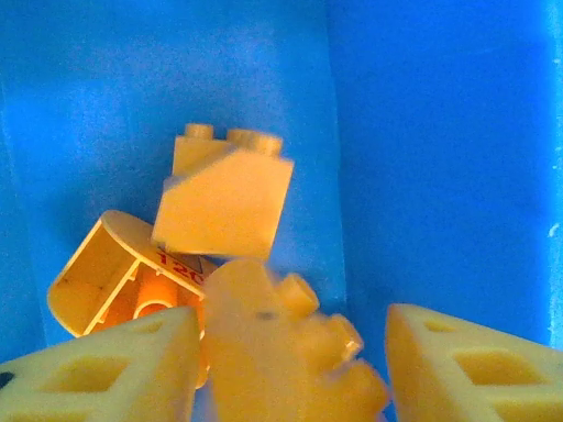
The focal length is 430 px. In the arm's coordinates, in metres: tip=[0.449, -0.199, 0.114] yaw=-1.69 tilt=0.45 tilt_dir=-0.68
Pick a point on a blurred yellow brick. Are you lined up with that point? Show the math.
Blurred yellow brick: at (279, 343)
Spot straight below the gripper: (290, 329)
Gap right in the image ≈ -0.003 m
Gap up in the image ≈ -0.002 m
Image right, in the arm's axes = (cos(yaw), sin(yaw)) = (cos(-1.69), sin(-1.69)) = (-0.119, -0.993)
Image up, in the arm's axes = (-sin(yaw), cos(yaw)) = (0.993, -0.119)
Move = gap right · image right + gap up · image up = -0.003 · (-0.119, -0.993) + (-0.002) · (0.993, -0.119) = (-0.002, 0.003) m
New position = tip + move = (0.449, -0.199) + (-0.002, 0.003) = (0.447, -0.196) m
Length of the move = √((-0.002)² + 0.003²) = 0.004 m
Lined up (within 0.02 m)? 0.004 < 0.02, so yes
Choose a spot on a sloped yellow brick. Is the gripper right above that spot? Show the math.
Sloped yellow brick: at (222, 200)
Spot straight below the gripper: (290, 329)
Gap right in the image ≈ -0.011 m
Gap up in the image ≈ 0.025 m
Image right, in the arm's axes = (cos(yaw), sin(yaw)) = (cos(-1.69), sin(-1.69)) = (-0.119, -0.993)
Image up, in the arm's axes = (-sin(yaw), cos(yaw)) = (0.993, -0.119)
Move = gap right · image right + gap up · image up = -0.011 · (-0.119, -0.993) + 0.025 · (0.993, -0.119) = (0.026, 0.008) m
New position = tip + move = (0.449, -0.199) + (0.026, 0.008) = (0.475, -0.191) m
Length of the move = √(0.026² + 0.008²) = 0.027 m
Lined up (within 0.02 m)? 0.027 ≥ 0.02, so no
